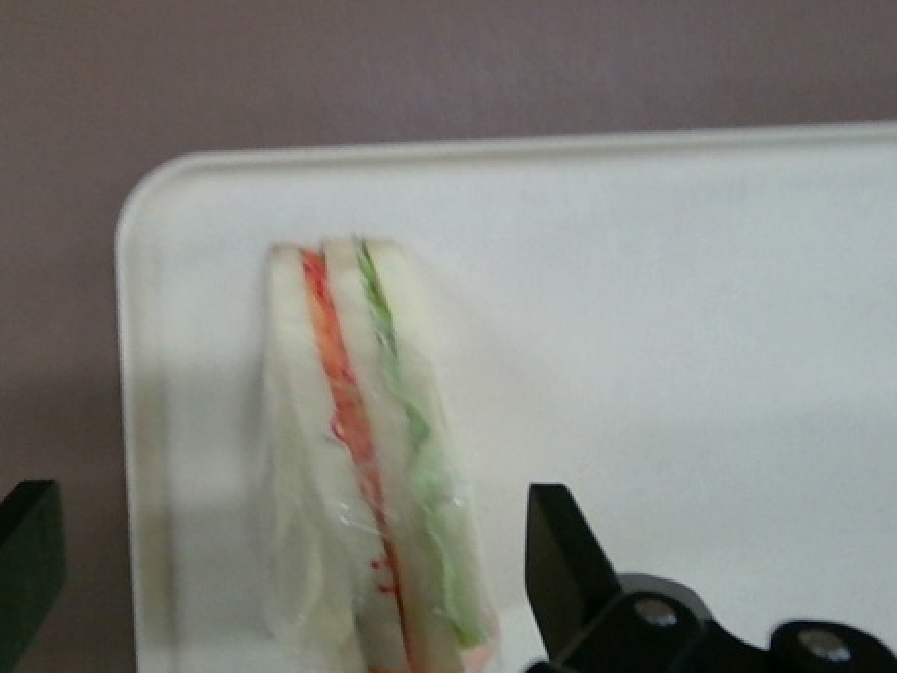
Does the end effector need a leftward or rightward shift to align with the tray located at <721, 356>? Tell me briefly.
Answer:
Easy: right.
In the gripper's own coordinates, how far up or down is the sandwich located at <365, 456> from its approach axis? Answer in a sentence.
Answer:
Shift 3.6 centimetres down.
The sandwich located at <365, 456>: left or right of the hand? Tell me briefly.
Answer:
Going by the photo, right.
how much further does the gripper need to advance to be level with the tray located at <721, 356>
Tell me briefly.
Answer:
Close to 12.3 centimetres.
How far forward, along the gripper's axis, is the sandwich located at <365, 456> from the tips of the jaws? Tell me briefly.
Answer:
About 9.8 centimetres.
